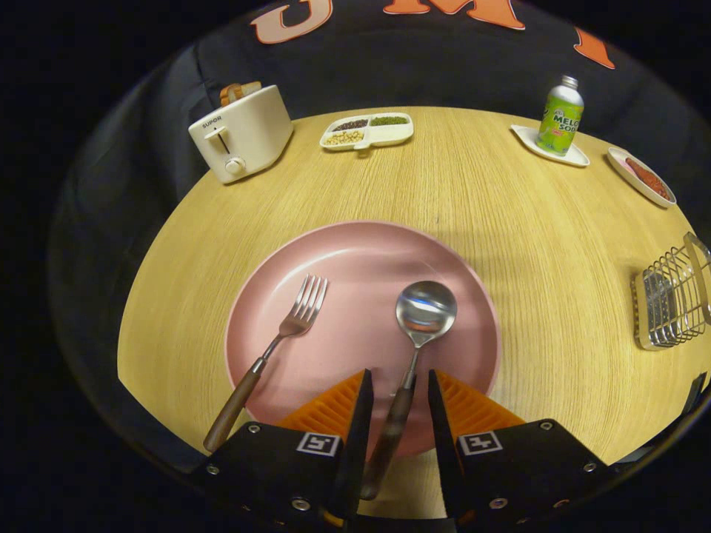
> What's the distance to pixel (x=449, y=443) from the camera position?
6.5 cm
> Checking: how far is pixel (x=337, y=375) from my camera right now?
17.1 cm
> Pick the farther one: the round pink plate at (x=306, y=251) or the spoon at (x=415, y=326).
the round pink plate
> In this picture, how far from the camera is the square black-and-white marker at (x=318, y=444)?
6.4 cm
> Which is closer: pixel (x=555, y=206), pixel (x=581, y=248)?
pixel (x=581, y=248)
